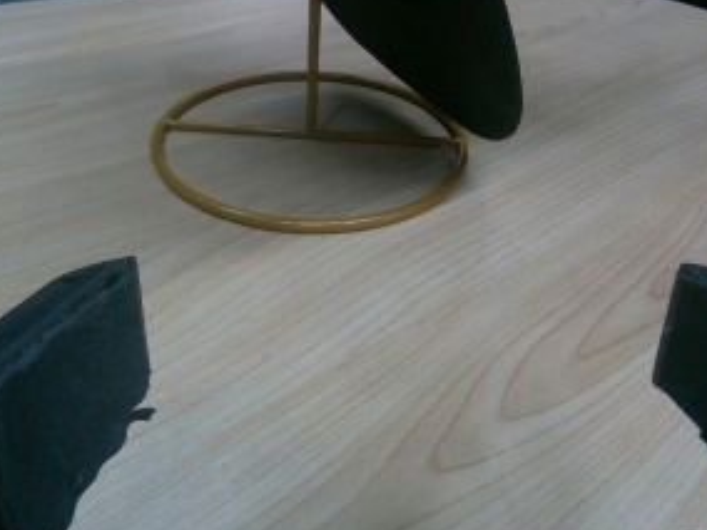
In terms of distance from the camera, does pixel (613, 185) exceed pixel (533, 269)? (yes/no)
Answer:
yes
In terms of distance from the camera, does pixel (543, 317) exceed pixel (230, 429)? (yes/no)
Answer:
yes
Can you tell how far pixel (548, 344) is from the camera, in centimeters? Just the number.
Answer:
18.4
